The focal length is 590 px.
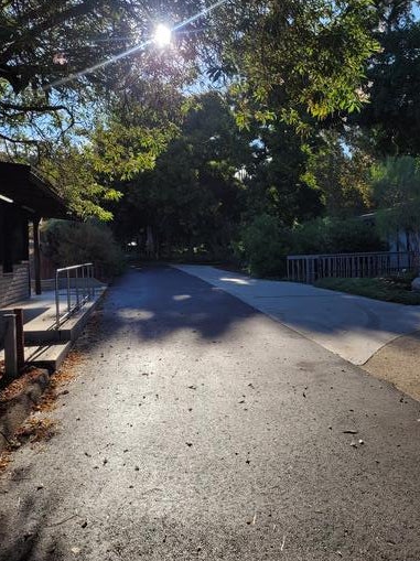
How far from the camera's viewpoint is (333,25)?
6.23 m

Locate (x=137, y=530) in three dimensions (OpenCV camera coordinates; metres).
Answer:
(-0.43, 1.48, 3.49)

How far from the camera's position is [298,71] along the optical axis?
663 centimetres

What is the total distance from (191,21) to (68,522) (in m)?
4.72

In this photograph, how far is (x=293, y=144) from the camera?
33.8m

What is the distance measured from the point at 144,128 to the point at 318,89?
5.25 meters

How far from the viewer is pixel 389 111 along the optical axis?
55.1 ft

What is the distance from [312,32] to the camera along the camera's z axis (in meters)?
6.41

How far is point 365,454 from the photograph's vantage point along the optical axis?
468 cm

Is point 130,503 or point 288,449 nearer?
point 130,503

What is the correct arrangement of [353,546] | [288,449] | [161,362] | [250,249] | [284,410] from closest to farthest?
1. [353,546]
2. [288,449]
3. [284,410]
4. [161,362]
5. [250,249]

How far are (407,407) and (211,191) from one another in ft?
134

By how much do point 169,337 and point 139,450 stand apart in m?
5.70

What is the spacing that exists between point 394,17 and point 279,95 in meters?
10.6

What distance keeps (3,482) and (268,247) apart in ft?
71.6

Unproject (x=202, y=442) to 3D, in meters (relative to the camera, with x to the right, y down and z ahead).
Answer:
(-0.07, 1.39, 5.03)

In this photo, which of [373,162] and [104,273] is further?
[373,162]

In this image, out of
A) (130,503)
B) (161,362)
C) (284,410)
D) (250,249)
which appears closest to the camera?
(130,503)

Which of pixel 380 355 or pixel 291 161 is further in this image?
pixel 291 161

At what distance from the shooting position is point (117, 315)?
13.8 metres

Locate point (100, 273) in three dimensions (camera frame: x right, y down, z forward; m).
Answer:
(-4.87, -0.30, 26.11)

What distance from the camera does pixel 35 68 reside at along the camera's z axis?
20.8 ft

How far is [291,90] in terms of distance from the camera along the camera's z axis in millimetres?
6878
